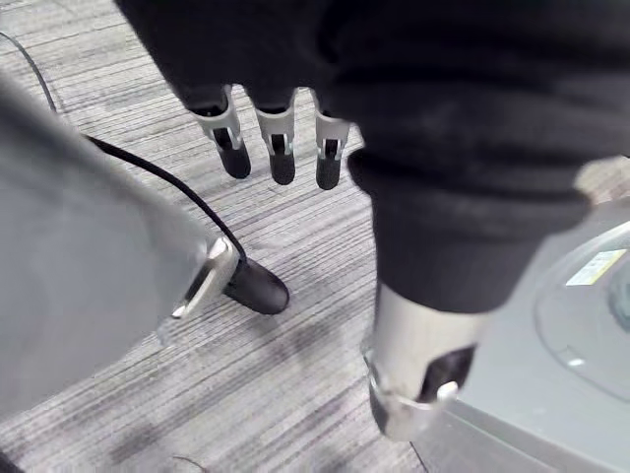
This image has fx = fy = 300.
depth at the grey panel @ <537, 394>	10.4 inches
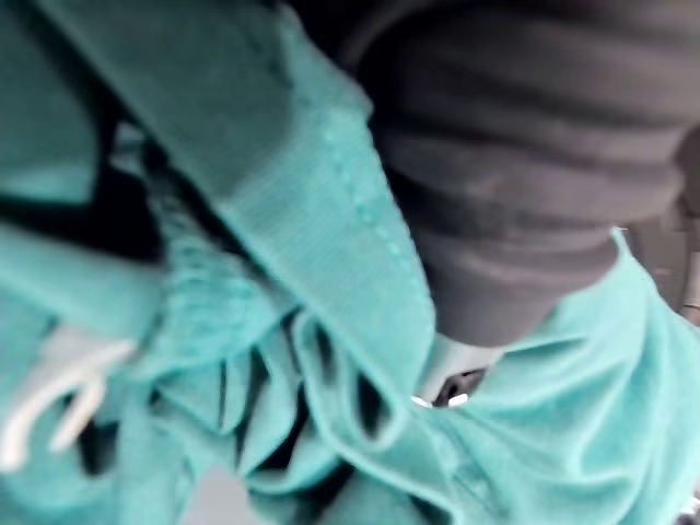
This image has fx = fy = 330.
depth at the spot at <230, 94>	1.9 inches
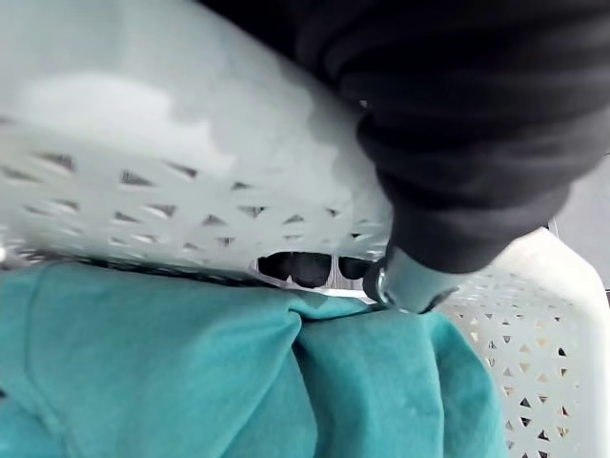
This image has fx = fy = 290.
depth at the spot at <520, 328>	7.3 inches
